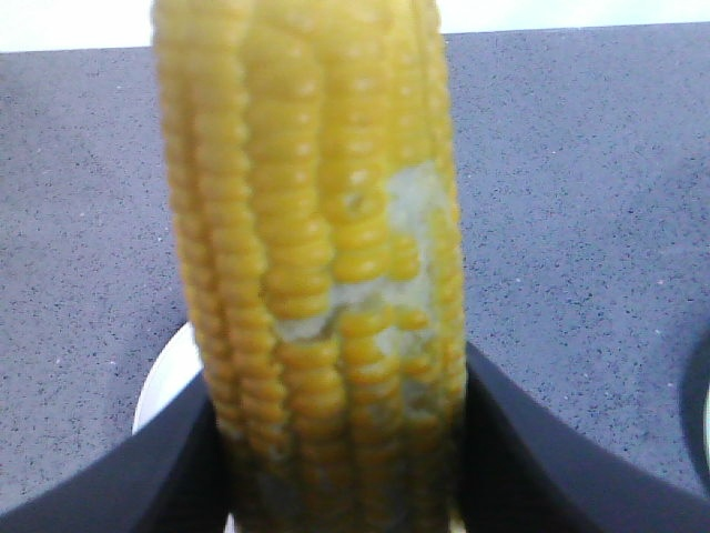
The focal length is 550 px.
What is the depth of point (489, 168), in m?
0.476
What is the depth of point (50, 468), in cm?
37.7
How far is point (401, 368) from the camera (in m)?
0.085
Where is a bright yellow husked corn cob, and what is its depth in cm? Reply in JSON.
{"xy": [322, 278], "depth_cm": 7.8}
